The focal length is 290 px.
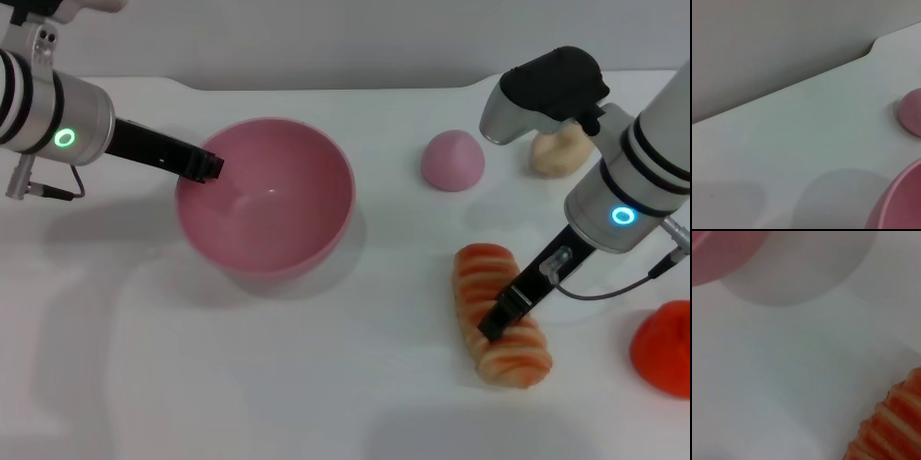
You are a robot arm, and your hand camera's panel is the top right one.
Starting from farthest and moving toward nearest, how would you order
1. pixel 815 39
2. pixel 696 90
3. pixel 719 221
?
pixel 815 39 > pixel 696 90 > pixel 719 221

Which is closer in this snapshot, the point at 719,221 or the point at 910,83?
the point at 719,221

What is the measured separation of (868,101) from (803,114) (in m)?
0.096

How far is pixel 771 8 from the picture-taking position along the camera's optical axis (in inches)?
11.98

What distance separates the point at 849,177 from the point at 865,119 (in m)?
0.089

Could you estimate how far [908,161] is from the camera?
35.1 cm

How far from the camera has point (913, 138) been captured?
0.374 meters

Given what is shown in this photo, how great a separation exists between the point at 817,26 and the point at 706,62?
149mm

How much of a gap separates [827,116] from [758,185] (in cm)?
12.6

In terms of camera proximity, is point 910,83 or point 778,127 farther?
point 910,83

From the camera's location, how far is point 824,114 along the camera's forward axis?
37.0cm

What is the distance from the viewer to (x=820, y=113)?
14.58 inches

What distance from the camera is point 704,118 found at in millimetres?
364

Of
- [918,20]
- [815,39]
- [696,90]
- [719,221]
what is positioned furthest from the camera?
[918,20]

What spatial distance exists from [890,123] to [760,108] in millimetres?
166

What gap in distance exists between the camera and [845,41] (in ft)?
1.442

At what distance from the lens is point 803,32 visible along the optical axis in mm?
365

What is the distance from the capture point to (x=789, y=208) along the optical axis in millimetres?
287

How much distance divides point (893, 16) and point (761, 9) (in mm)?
260

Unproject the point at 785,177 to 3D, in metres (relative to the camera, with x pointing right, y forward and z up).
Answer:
(-0.022, 0.306, -0.067)

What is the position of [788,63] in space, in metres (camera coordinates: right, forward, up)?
(-0.025, 0.391, 0.069)

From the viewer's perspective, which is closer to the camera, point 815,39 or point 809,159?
point 809,159

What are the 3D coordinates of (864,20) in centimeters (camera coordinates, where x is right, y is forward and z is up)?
(8.4, 43.2, 13.6)
